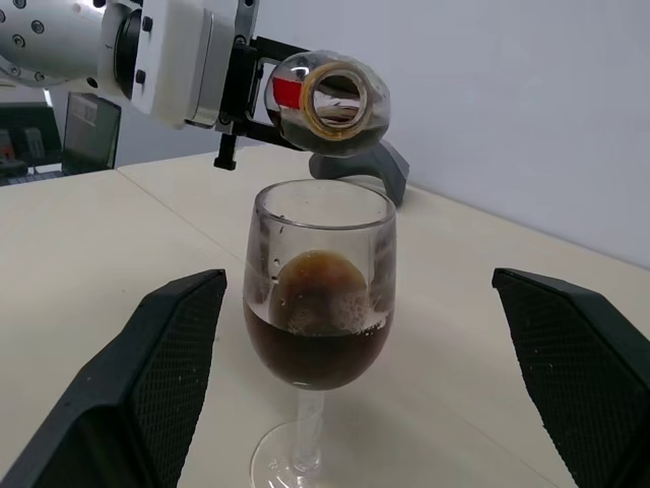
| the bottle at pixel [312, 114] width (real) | 2 inches |
